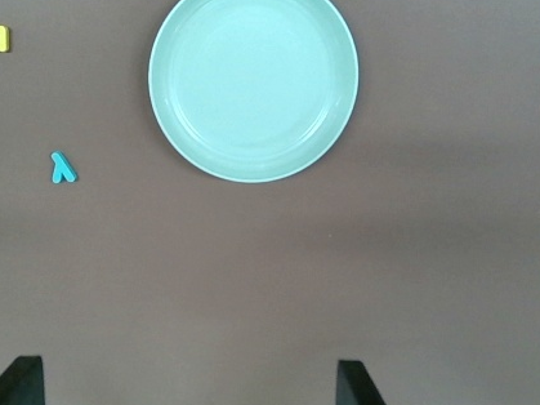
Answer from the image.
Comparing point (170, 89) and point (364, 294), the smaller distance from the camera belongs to point (170, 89).
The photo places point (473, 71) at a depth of 51.4 cm.
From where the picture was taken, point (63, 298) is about 55.8 cm away.
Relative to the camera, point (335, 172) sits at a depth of 53.5 cm.
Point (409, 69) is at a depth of 50.6 cm.
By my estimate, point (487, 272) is 59.5 cm from the camera.
